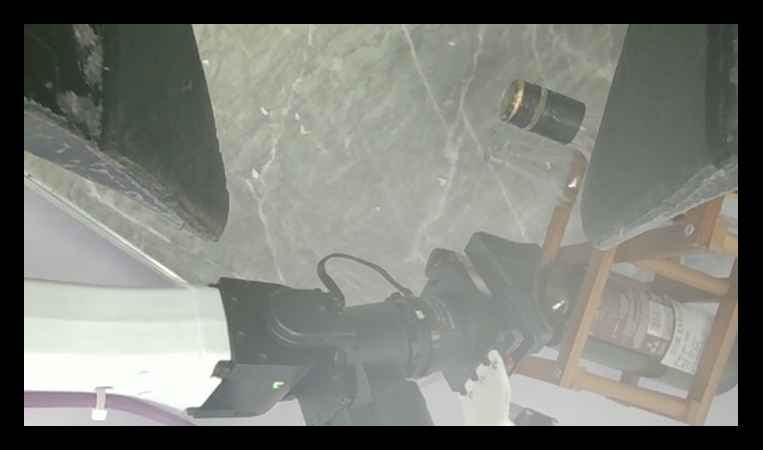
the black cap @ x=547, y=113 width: 2.8 cm
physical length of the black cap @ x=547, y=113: 5.4 cm
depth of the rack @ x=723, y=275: 49.3 cm
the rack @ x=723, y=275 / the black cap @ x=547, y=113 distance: 22.3 cm
